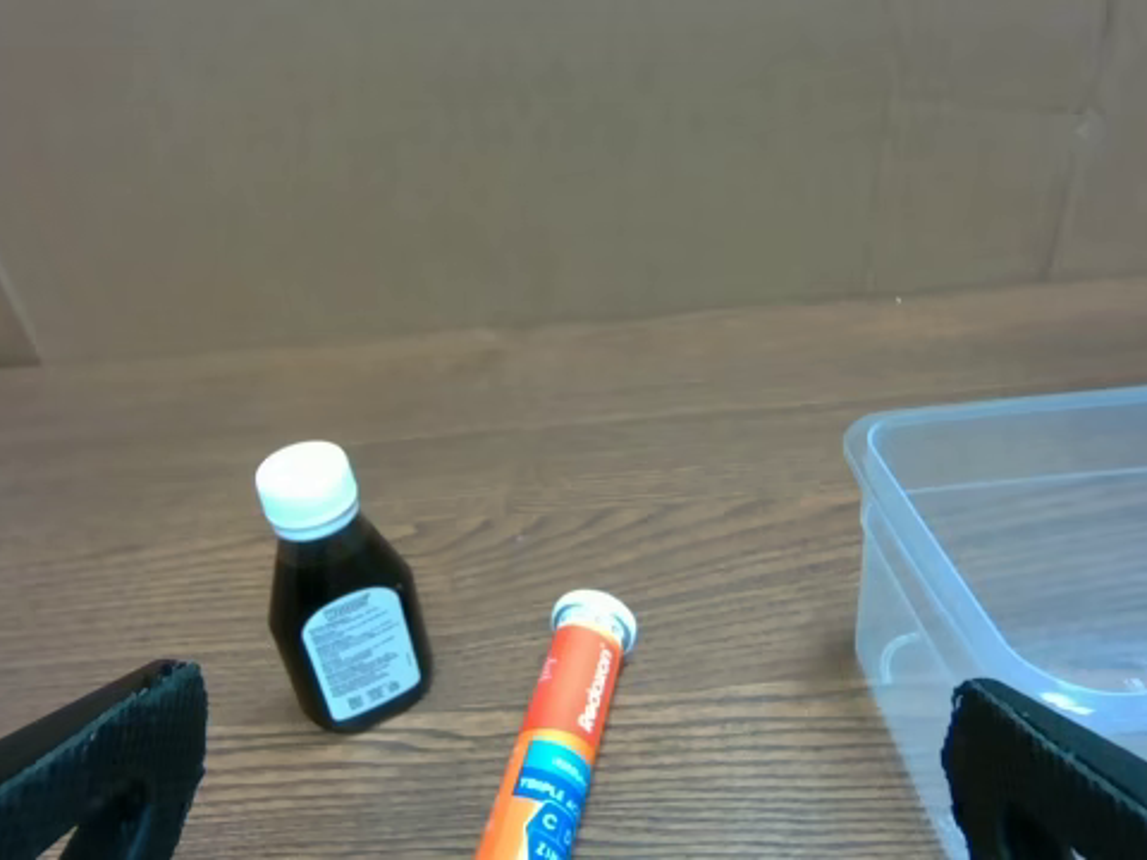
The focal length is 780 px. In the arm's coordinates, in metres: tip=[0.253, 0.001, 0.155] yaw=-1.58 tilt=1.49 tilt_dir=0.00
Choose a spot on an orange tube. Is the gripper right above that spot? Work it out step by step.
Orange tube: at (548, 779)
Going straight down, the gripper lands: below the picture
Offset right in the picture ≈ -0.017 m
Offset up in the picture ≈ 0.086 m
Picture right, in the arm's axes = (cos(yaw), sin(yaw)) = (cos(-1.58), sin(-1.58)) = (-0.009, -1.000)
Picture up, in the arm's axes = (-sin(yaw), cos(yaw)) = (1.000, -0.009)
Move = offset right × picture right + offset up × picture up = -0.017 × (-0.009, -1.000) + 0.086 × (1.000, -0.009) = (0.086, 0.016) m
Target = tip + move = (0.253, 0.001) + (0.086, 0.016) = (0.339, 0.017) m
Length of the move = √(0.086² + 0.016²) = 0.087 m
Lined up (within 0.02 m)? 0.087 ≥ 0.02, so no
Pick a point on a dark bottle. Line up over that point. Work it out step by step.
Dark bottle: at (345, 612)
Going straight down, the gripper lands: below the picture
Offset right in the picture ≈ -0.086 m
Offset up in the picture ≈ 0.132 m
Picture right, in the arm's axes = (cos(yaw), sin(yaw)) = (cos(-1.58), sin(-1.58)) = (-0.009, -1.000)
Picture up, in the arm's axes = (-sin(yaw), cos(yaw)) = (1.000, -0.009)
Move = offset right × picture right + offset up × picture up = -0.086 × (-0.009, -1.000) + 0.132 × (1.000, -0.009) = (0.133, 0.085) m
Target = tip + move = (0.253, 0.001) + (0.133, 0.085) = (0.386, 0.086) m
Length of the move = √(0.133² + 0.085²) = 0.158 m
Already lined up (within 0.02 m)? 0.158 ≥ 0.02, so no
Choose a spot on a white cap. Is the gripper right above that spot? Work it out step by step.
White cap: at (309, 488)
Going straight down, the gripper lands: below the picture
Offset right in the picture ≈ -0.090 m
Offset up in the picture ≈ 0.142 m
Picture right, in the arm's axes = (cos(yaw), sin(yaw)) = (cos(-1.58), sin(-1.58)) = (-0.009, -1.000)
Picture up, in the arm's axes = (-sin(yaw), cos(yaw)) = (1.000, -0.009)
Move = offset right × picture right + offset up × picture up = -0.090 × (-0.009, -1.000) + 0.142 × (1.000, -0.009) = (0.143, 0.089) m
Target = tip + move = (0.253, 0.001) + (0.143, 0.089) = (0.396, 0.090) m
Length of the move = √(0.143² + 0.089²) = 0.168 m
Lined up (within 0.02 m)? 0.168 ≥ 0.02, so no
